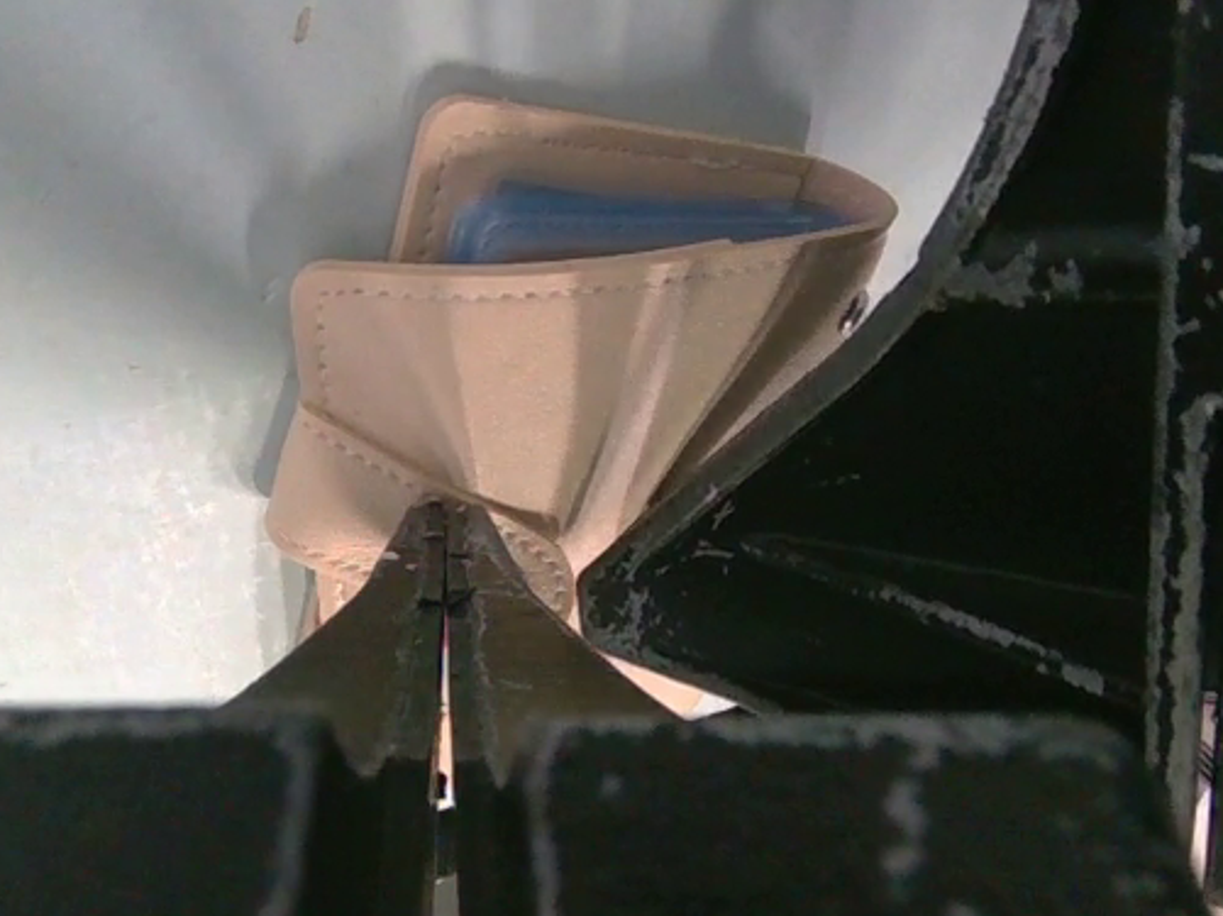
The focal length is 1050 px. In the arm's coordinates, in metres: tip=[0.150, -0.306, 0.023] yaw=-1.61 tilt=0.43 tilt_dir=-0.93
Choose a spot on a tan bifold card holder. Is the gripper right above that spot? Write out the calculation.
Tan bifold card holder: pixel (528, 387)
Going straight down, the gripper lands at: (414, 468)
Gap right in the picture ≈ 0.011 m
Gap up in the picture ≈ 0.022 m
Picture right, in the arm's axes = (cos(yaw), sin(yaw)) = (cos(-1.61), sin(-1.61)) = (-0.039, -0.999)
Picture up, in the arm's axes = (-sin(yaw), cos(yaw)) = (0.999, -0.039)
Move = gap right × picture right + gap up × picture up = 0.011 × (-0.039, -0.999) + 0.022 × (0.999, -0.039) = (0.022, -0.012) m
Target = tip + move = (0.150, -0.306) + (0.022, -0.012) = (0.172, -0.318) m
Distance to move = √(0.022² + (-0.012)²) = 0.025 m
Lined up (within 0.02 m)? 0.025 ≥ 0.02, so no
